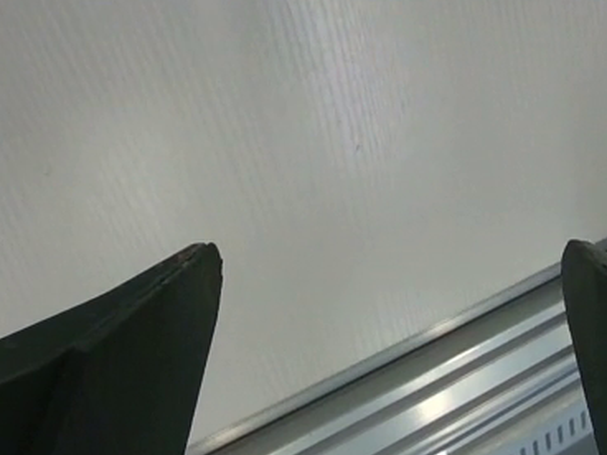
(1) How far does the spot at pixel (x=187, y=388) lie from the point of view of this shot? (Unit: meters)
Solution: 0.132 m
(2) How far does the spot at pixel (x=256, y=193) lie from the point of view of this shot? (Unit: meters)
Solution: 0.318 m
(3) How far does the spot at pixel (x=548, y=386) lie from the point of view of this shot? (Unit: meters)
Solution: 0.442 m
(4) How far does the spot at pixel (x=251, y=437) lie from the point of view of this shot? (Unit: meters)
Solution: 0.374 m
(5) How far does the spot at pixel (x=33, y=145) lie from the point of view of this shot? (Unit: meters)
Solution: 0.278 m
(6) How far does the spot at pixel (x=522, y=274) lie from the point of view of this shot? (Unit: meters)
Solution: 0.400 m
